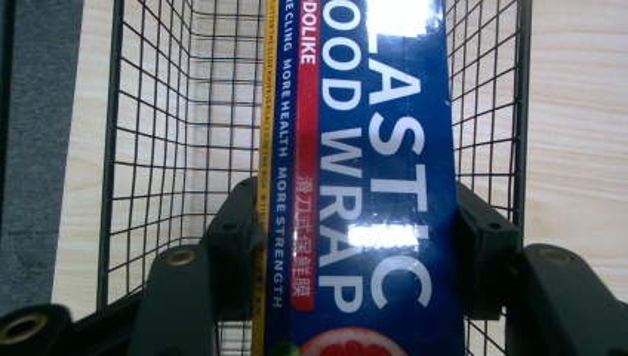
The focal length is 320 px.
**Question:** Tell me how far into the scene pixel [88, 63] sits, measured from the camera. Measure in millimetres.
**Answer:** 185mm.

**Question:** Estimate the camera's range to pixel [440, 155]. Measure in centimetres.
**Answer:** 8.2cm.

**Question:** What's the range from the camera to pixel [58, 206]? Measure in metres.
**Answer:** 0.781m.

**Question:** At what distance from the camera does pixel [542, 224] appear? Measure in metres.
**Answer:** 0.199m.

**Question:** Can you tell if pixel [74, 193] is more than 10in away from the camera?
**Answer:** No.

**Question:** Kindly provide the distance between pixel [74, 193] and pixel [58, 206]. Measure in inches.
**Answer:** 30.4in.

